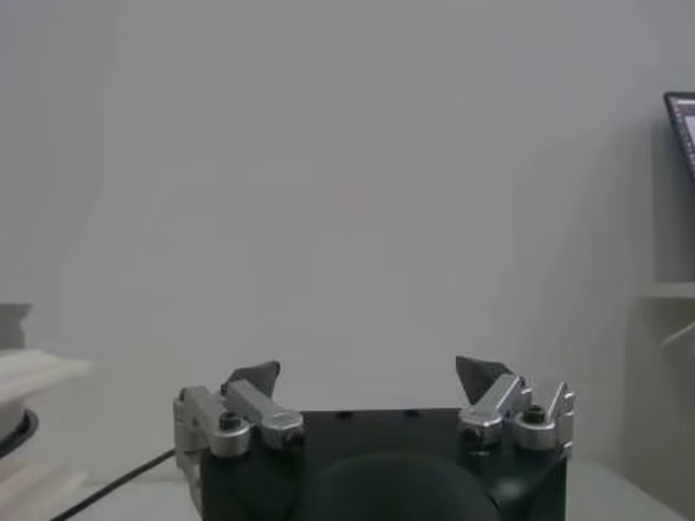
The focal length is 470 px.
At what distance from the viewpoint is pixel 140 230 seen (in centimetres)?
58.4

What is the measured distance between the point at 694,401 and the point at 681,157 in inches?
12.72

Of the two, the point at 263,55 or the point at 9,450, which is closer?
the point at 9,450

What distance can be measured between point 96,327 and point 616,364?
669 mm

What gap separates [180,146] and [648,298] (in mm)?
650

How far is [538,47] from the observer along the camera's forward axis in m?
0.640

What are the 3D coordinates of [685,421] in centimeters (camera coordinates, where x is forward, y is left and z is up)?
(60.3, -45.2, -21.4)

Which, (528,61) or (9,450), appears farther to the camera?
(528,61)

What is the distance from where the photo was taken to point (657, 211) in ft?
2.069

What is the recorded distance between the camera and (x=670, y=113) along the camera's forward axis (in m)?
0.613

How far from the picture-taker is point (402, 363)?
23.33 inches

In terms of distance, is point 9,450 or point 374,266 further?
point 374,266

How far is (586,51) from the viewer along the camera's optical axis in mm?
645

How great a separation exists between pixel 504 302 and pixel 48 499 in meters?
0.525

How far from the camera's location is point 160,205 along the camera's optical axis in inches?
23.13

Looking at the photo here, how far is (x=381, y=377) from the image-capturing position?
23.20 inches

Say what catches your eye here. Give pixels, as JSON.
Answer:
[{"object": "dark cord", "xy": [121, 480]}]

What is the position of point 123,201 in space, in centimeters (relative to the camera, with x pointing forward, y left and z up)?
(58.4, 27.8, 7.3)
